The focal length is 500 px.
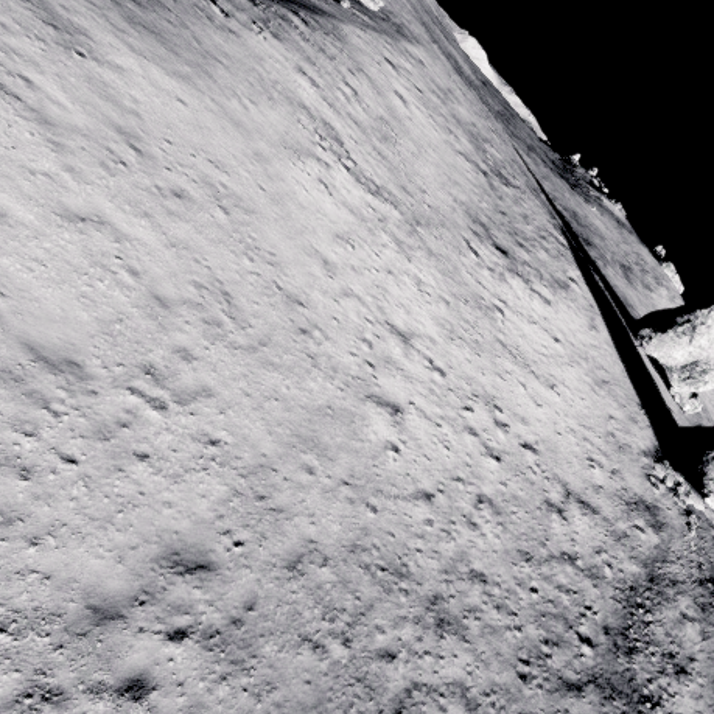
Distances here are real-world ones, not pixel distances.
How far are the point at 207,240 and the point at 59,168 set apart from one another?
3.29m

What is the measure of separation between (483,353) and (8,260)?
16821 mm

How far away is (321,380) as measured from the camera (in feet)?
45.7

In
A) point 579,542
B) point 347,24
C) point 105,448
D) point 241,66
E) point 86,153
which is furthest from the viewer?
point 347,24

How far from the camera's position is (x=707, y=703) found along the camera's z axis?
19571 millimetres

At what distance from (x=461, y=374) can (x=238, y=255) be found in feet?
32.9

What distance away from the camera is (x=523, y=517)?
1820cm

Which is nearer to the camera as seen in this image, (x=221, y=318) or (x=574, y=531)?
(x=221, y=318)

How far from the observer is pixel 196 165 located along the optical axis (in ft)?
43.3

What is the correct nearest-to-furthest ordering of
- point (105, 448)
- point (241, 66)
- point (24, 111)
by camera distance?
point (105, 448) → point (24, 111) → point (241, 66)

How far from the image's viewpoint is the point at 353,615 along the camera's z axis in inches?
454

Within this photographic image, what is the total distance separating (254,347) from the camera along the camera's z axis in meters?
12.5

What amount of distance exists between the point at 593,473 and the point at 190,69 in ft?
75.4

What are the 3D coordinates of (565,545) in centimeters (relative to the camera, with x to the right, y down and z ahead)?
(825, 737, 1917)

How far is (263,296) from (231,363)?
2.42 meters

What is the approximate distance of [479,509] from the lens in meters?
16.7

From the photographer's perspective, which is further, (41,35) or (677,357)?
(677,357)

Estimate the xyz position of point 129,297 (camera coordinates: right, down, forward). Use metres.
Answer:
(-4.52, -1.21, 10.44)

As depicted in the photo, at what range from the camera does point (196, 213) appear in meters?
12.6

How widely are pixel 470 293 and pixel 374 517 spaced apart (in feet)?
42.1

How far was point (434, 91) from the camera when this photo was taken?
31050 mm

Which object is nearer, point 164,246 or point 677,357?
point 164,246

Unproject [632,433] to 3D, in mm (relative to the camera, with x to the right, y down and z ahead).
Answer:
(16332, 4480, 28241)
